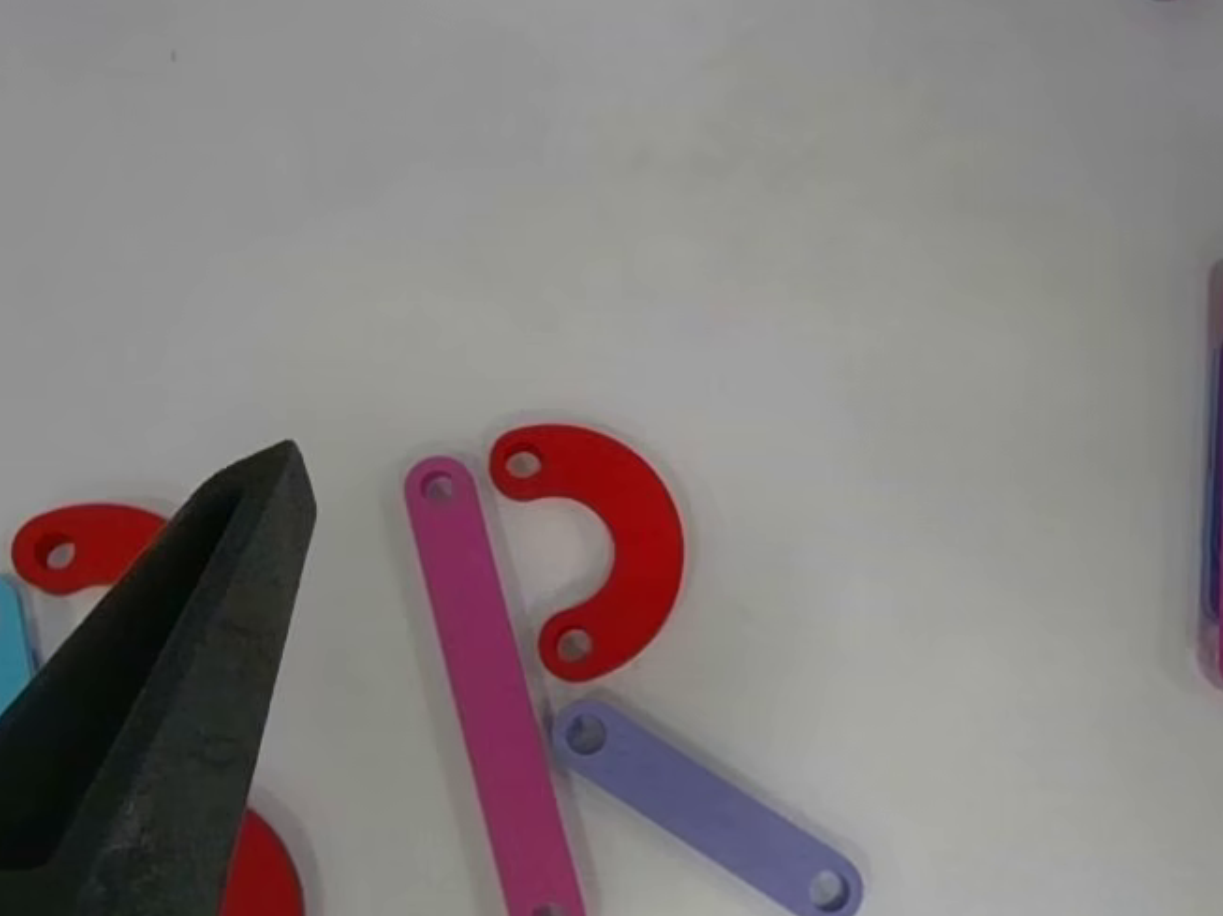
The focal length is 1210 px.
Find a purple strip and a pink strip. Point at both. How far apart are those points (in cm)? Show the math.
Purple strip: pixel (707, 810), depth ≈ 30.1 cm
Pink strip: pixel (491, 703), depth ≈ 30.4 cm
Gap in the image plane ≈ 6.0 cm
Depth gap = 30.4 − 30.1 = 0.3 cm
Total distance = √(gap in the image plane² + depth gap²) = √(6.0² + 0.3²) = 6.0 cm
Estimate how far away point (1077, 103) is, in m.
0.373
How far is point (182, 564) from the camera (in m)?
0.099
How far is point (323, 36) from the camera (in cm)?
35.9
